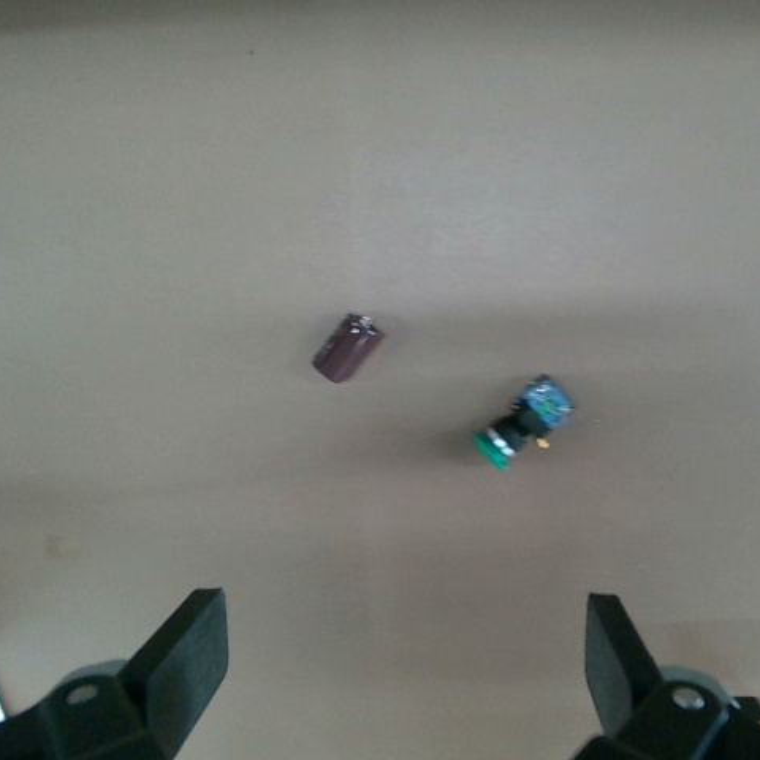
Input: How much lateral travel brings the tool tip in line with the button?
Output: 7 centimetres to the right
Input: how much further forward from fingertips to the button
Output: 32 centimetres
